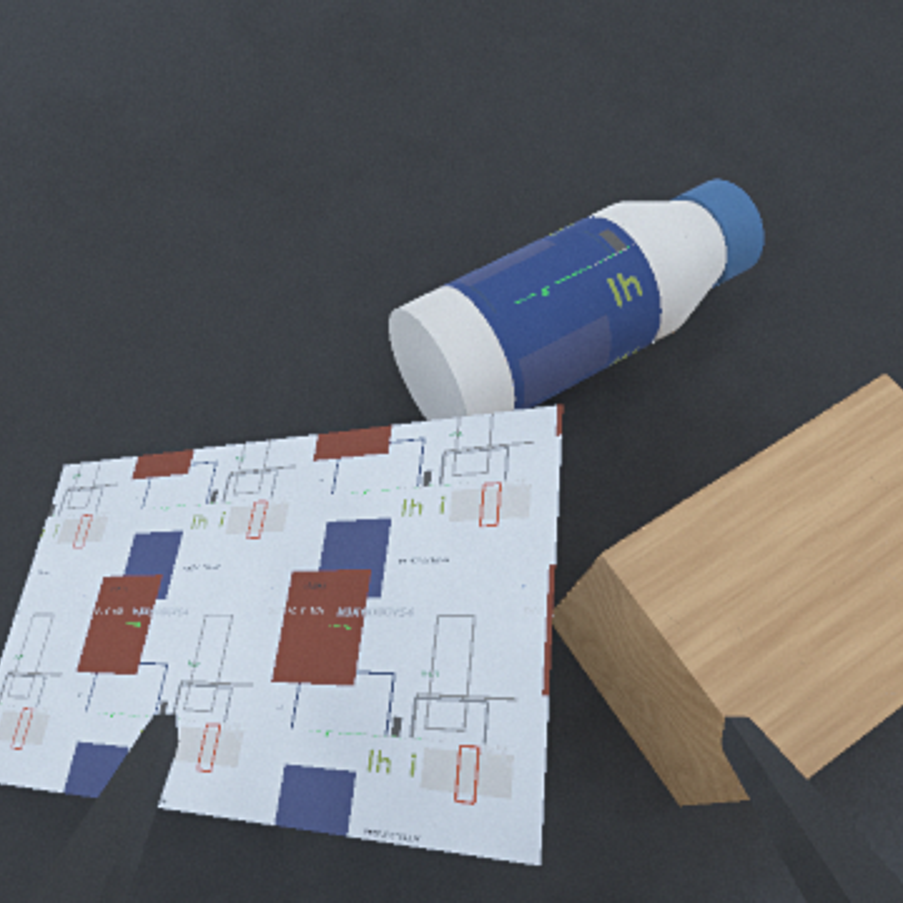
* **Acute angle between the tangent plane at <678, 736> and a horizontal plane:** 90°
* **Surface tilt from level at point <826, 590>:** 0°
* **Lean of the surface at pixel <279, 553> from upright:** 61°
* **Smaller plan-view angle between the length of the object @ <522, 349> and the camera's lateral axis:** 32°
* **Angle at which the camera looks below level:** 64°
